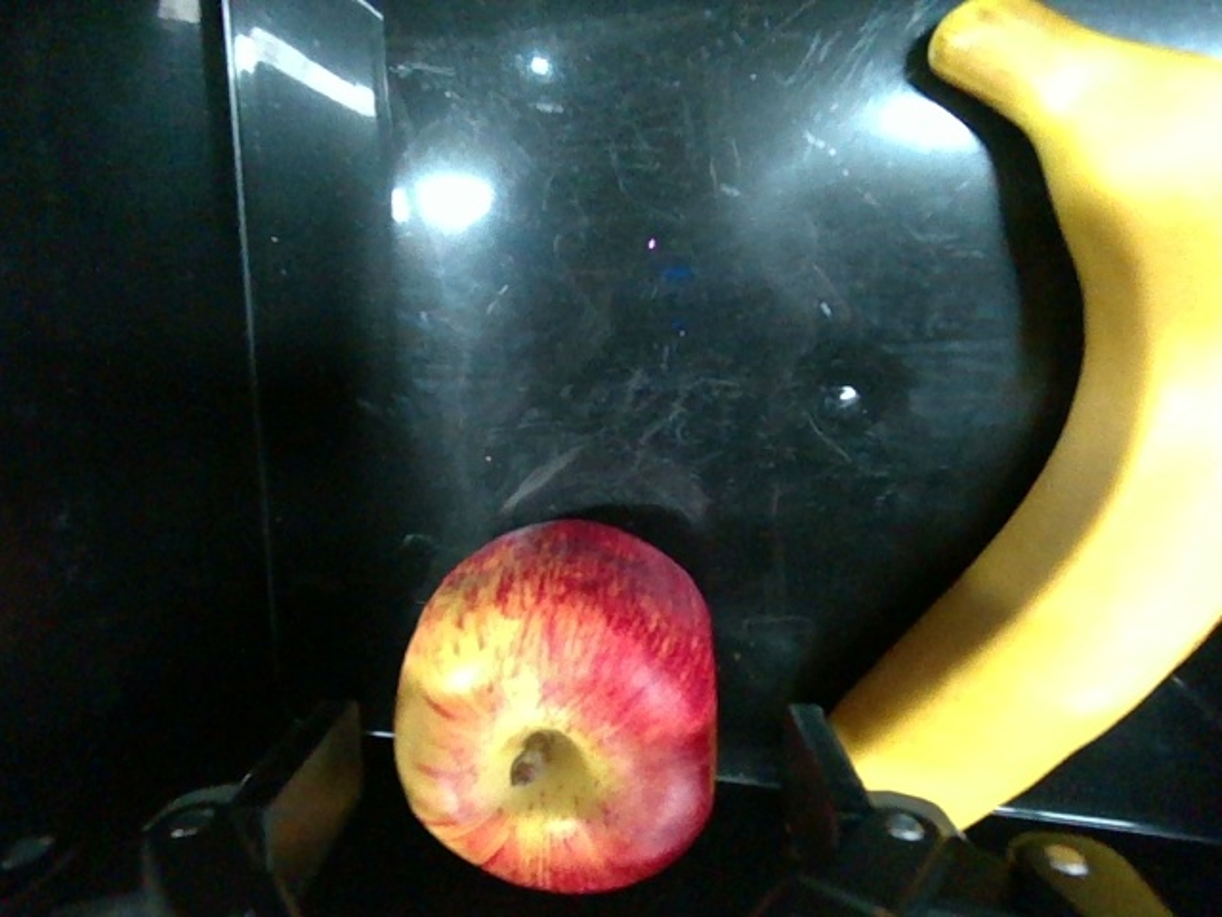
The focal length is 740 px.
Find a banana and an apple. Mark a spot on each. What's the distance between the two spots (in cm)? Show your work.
Banana: pixel (1093, 593), depth ≈ 14.4 cm
Apple: pixel (558, 698), depth ≈ 13.1 cm
Gap in the image plane ≈ 10.5 cm
Depth gap = 14.4 − 13.1 = 1.3 cm
Total distance = √(gap in the image plane² + depth gap²) = √(10.5² + 1.3²) = 10.6 cm
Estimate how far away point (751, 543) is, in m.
0.188
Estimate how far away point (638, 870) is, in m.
0.141
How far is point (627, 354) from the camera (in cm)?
17.9
